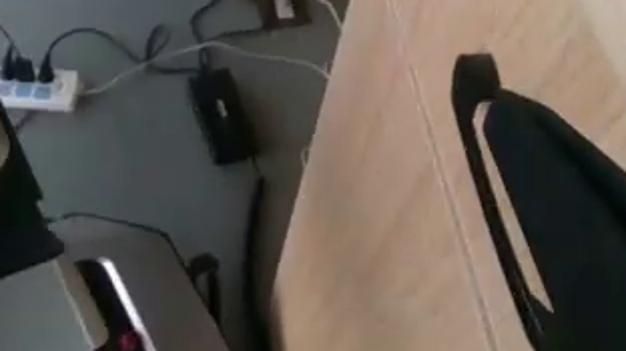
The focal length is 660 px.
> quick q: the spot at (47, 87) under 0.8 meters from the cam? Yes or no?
no
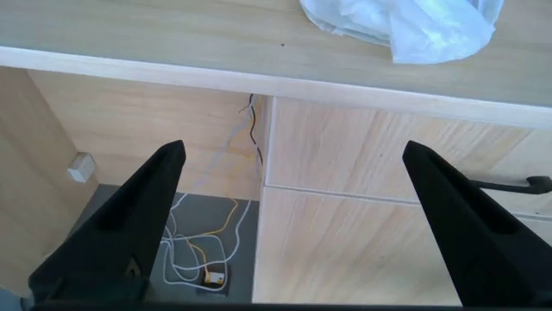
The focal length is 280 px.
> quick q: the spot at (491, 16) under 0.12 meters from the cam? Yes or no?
no
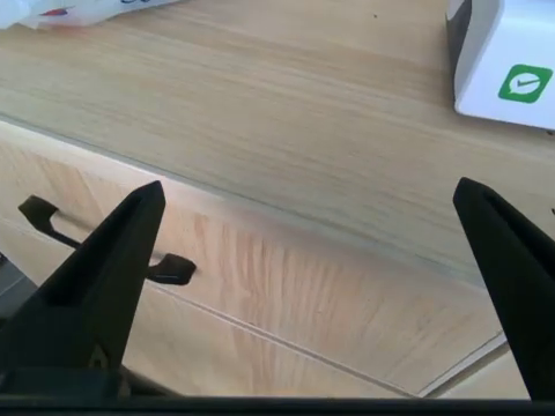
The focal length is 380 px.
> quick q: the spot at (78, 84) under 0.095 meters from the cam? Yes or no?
no
